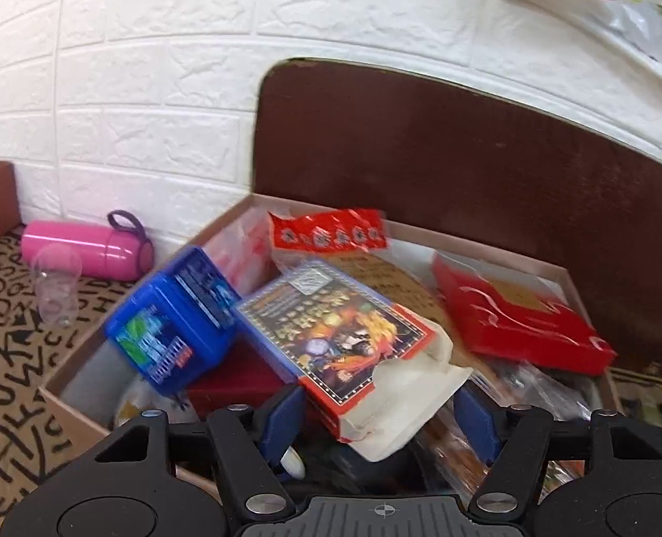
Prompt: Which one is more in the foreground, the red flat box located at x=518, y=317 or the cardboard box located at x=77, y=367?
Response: cardboard box

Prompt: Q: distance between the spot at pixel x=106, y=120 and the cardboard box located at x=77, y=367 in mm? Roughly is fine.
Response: 329

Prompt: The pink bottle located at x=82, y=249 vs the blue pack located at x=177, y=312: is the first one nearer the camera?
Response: No

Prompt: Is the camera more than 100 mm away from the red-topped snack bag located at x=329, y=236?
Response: Yes

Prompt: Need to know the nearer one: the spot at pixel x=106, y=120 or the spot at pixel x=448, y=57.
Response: spot at pixel x=448, y=57

